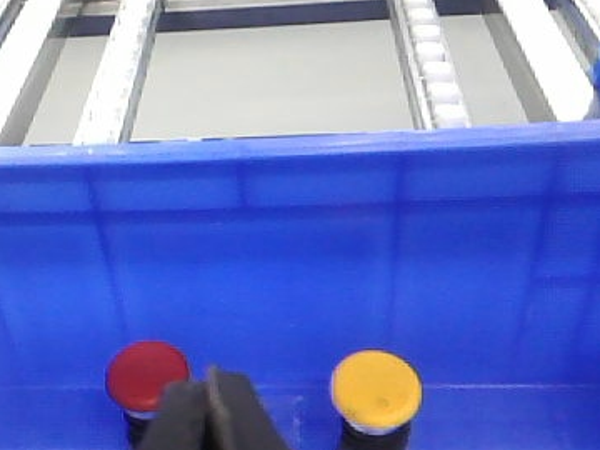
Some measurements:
Would pulling the dark red button @ (147, 367) to the left bring it closer to the centre of the photo? -> no
If the photo were flipped horizontally, which side would the dark red button @ (147, 367) be on, left or right? -> right
